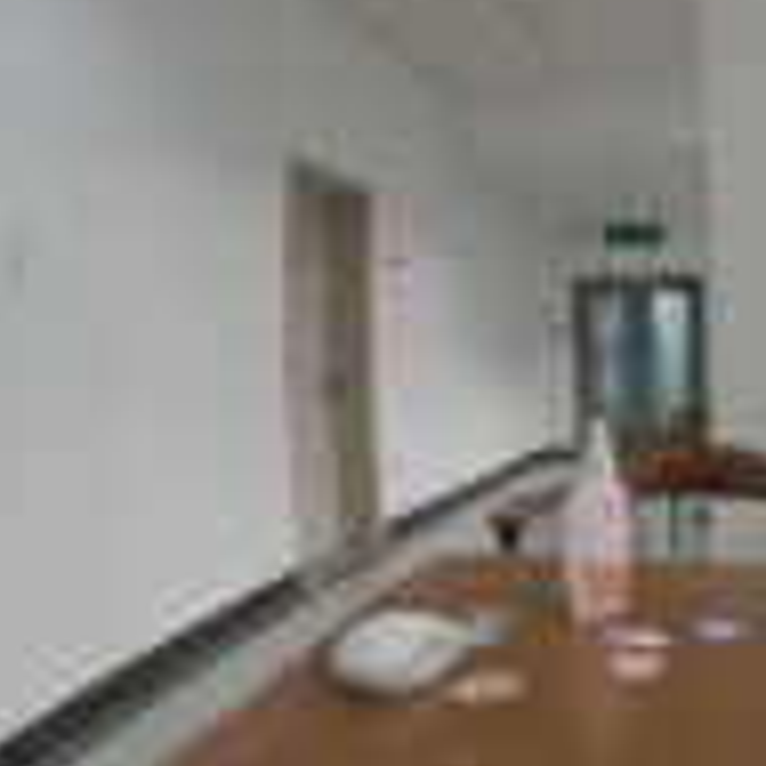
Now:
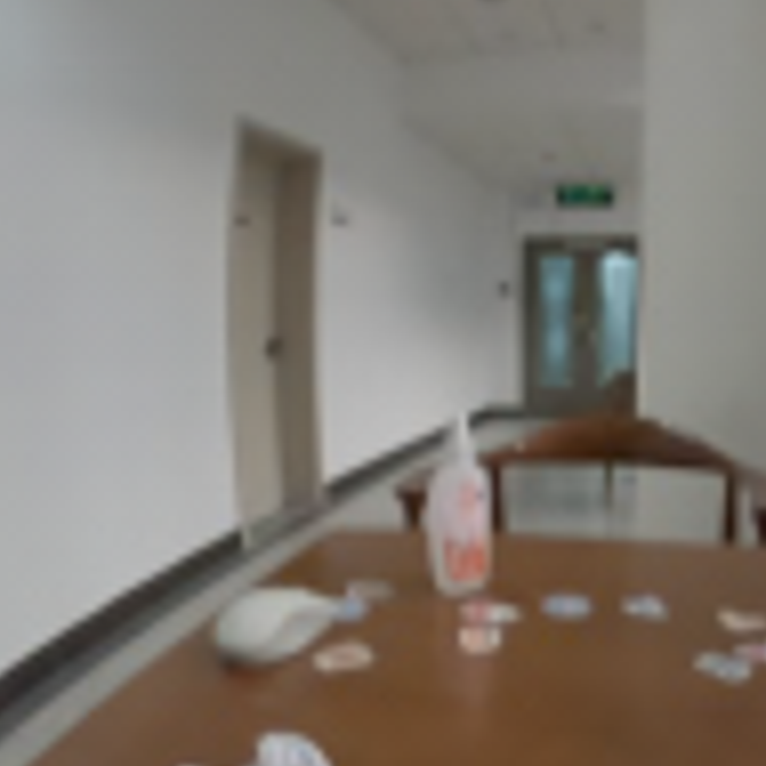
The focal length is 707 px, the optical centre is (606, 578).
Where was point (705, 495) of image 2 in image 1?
out of view
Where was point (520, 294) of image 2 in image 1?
[573, 335]
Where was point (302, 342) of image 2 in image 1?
[359, 383]
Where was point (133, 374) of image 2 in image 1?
[190, 411]
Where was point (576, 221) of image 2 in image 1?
[626, 261]
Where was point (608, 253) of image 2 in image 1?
[659, 293]
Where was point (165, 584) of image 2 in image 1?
[224, 624]
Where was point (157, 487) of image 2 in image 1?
[216, 526]
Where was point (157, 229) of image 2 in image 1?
[211, 264]
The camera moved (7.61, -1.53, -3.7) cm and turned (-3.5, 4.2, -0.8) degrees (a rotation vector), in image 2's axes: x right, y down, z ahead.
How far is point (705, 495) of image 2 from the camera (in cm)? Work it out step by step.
In image 1: out of view, so can't triangulate
Depth ≈ 184.1 cm
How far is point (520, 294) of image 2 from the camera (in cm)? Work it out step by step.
In image 1: (573, 335)
Lens distortion: too large to triangulate
Depth ≈ 697.8 cm
